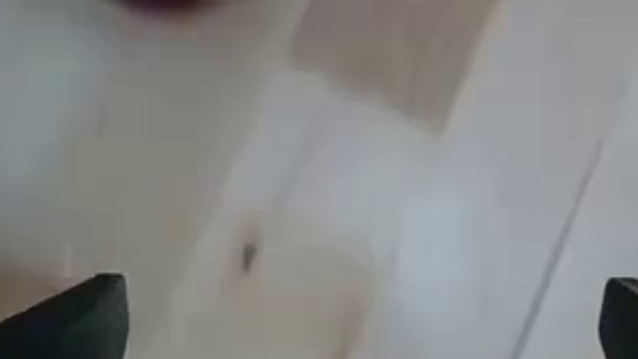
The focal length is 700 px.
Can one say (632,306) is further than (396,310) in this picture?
No

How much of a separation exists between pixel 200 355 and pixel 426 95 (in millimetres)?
87

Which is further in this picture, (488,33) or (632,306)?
(488,33)

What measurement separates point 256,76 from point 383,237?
5.1cm

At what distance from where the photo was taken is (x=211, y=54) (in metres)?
0.172

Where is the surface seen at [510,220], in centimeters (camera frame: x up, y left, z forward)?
(-1.1, -5.0, 18.4)

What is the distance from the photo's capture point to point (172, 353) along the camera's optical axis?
0.165 m

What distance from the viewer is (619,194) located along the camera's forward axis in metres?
0.191

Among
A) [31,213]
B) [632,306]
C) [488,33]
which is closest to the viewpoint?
[632,306]

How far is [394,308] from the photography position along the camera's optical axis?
177 mm

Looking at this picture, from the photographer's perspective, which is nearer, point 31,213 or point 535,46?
point 31,213

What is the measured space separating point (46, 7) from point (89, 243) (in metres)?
0.057

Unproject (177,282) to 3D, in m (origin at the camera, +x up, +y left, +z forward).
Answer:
(-0.025, 0.034, 0.167)

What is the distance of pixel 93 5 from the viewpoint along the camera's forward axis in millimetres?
167

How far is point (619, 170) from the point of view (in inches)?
7.54

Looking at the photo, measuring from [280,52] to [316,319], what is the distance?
67mm

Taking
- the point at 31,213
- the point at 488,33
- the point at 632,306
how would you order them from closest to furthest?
1. the point at 632,306
2. the point at 31,213
3. the point at 488,33

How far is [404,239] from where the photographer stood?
178 mm

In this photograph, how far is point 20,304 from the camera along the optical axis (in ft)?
0.523

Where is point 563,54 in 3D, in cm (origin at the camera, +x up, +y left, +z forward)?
(3.4, -6.6, 19.1)

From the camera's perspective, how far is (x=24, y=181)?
0.161m

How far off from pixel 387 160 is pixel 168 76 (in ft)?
0.192
